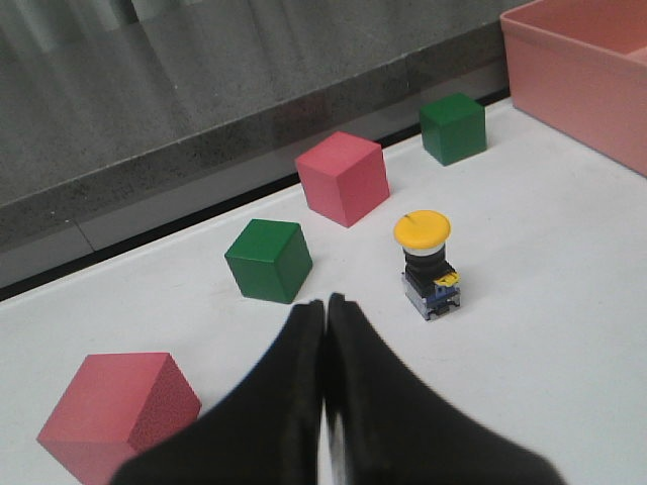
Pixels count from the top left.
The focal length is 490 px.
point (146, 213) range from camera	20 inches
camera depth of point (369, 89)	20 inches
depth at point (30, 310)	19 inches
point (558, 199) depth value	17 inches
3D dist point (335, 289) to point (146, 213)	9 inches
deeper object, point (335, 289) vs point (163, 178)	Point (163, 178)
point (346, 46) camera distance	23 inches
